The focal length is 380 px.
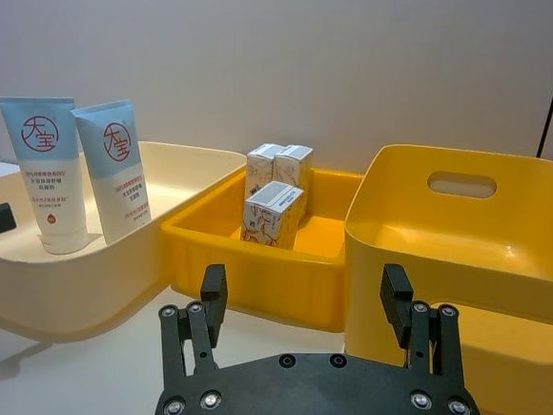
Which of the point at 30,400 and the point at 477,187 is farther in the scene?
the point at 477,187

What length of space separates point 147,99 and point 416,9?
0.410m

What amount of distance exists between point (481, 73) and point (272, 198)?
293 mm

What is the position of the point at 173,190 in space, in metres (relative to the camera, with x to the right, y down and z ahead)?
(-0.170, -0.028, 0.620)

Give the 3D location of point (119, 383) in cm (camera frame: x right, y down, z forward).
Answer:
(-11.7, 13.1, 27.9)

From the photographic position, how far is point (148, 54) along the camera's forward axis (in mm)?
566

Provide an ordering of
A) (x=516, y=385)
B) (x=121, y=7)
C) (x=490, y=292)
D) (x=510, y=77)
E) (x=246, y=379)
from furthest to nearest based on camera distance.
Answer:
(x=121, y=7) > (x=510, y=77) > (x=516, y=385) > (x=490, y=292) > (x=246, y=379)

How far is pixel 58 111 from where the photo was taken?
39.6 centimetres

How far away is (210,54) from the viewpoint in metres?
0.531

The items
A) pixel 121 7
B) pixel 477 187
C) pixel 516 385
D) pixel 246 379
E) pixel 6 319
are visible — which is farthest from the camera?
pixel 121 7

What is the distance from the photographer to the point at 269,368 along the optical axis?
0.119 metres

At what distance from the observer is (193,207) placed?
395 millimetres

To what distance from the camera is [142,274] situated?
350mm

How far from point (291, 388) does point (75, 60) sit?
67.7cm

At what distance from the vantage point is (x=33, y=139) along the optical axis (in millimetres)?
401

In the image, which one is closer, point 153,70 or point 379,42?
point 379,42

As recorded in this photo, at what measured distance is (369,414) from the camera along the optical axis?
10.4 cm

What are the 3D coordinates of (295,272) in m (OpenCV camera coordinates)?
(0.015, 0.054, 0.311)

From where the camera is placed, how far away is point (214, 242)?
0.328 metres

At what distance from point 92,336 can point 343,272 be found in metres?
0.218

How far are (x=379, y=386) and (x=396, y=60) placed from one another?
42.4cm

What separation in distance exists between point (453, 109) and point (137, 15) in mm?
460

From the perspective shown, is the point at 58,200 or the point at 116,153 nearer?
the point at 116,153
